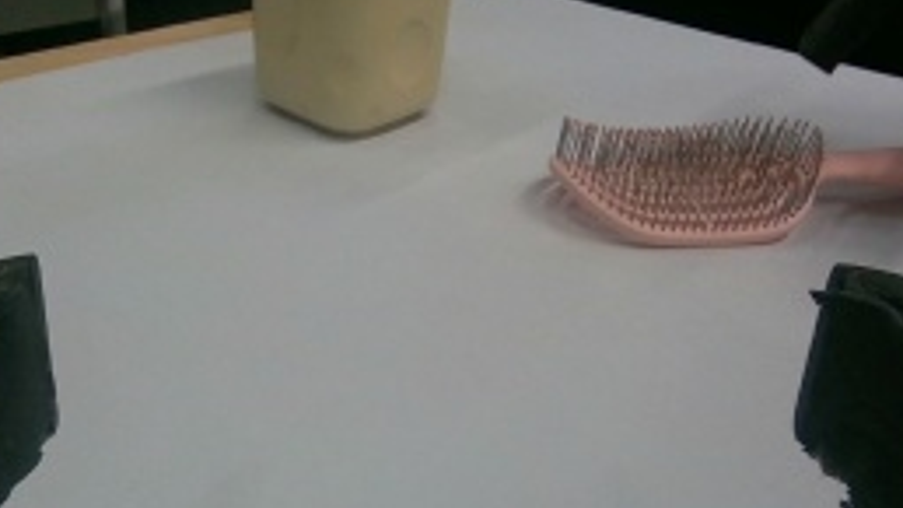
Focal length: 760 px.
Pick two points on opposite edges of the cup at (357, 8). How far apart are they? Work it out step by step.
Actual size ≈ 10.0 cm
Opposite edges: (253, 8), (449, 8)
Size in the image = 449 - 253 = 196 px
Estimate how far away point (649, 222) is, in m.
0.319
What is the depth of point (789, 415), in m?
0.231
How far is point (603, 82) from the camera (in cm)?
49.2
